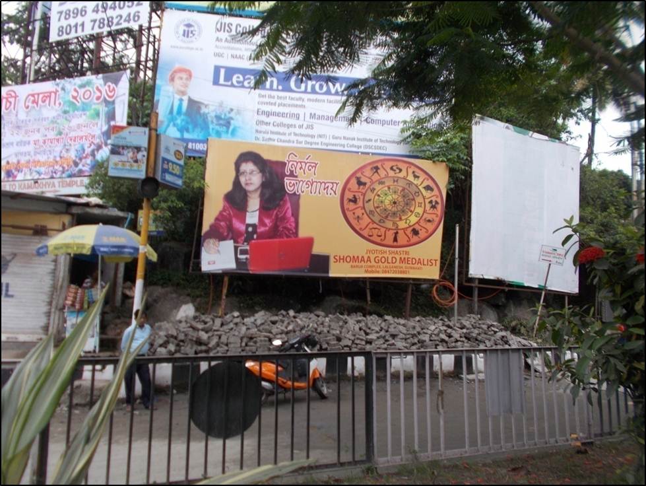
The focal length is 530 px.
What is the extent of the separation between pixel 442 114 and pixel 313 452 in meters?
3.59

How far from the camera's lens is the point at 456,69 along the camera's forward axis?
4.65m

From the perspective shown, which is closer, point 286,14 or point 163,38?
point 286,14

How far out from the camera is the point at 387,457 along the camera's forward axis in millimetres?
4914

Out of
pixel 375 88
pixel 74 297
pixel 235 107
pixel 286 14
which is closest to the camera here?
pixel 286 14

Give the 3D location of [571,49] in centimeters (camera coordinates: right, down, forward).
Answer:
(219, -170, 464)

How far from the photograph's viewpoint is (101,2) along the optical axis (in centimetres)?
1706

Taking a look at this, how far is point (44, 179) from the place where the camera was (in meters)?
16.8

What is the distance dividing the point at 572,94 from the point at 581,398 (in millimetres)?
3736

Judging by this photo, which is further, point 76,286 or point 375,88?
point 76,286

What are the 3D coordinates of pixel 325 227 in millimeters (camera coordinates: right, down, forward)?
(66, -386, 13125)

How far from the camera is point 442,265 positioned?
52.1 feet

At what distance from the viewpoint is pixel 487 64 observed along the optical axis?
4.62 meters

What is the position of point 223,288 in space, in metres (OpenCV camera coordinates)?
(-2.46, 1.13, 13.05)

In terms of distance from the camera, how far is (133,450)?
4270 millimetres

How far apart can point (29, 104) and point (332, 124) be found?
1004 centimetres

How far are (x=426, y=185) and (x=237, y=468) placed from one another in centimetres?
1046

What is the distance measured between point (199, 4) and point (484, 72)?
13671mm

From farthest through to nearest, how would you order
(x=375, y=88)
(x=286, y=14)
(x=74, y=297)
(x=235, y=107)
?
(x=235, y=107)
(x=74, y=297)
(x=375, y=88)
(x=286, y=14)

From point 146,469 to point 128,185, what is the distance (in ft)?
33.9

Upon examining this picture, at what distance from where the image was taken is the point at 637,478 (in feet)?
13.0

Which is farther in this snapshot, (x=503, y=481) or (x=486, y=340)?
(x=486, y=340)

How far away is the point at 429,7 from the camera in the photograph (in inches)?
194
